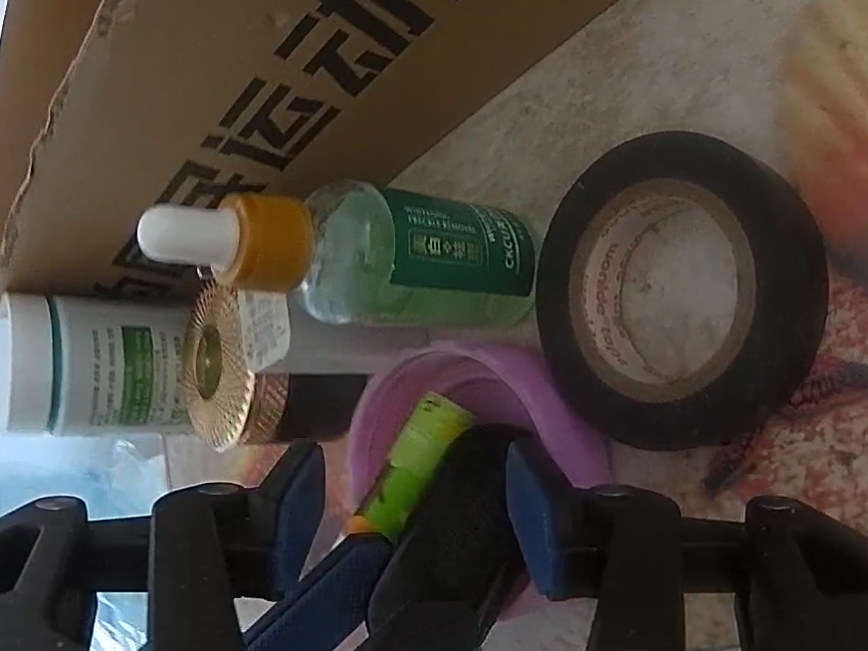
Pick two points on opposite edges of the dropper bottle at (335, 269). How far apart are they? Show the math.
Actual size ≈ 2.9 cm
Edge pixels: (334, 322), (338, 183)
Size in the image = √((338 − 334)² + (322 − 183)²) = 139 px
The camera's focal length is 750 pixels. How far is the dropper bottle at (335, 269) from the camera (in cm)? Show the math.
Distance = focal length × actual size ÷ size in the image = 750 × 2.9 ÷ 139 = 15.6 cm
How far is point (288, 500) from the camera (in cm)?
9.6
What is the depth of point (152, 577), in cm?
7.1
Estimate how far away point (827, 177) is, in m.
0.124
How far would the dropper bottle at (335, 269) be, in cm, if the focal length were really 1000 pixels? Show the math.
Distance = focal length × actual size ÷ size in the image = 1000 × 2.9 ÷ 139 = 20.9 cm
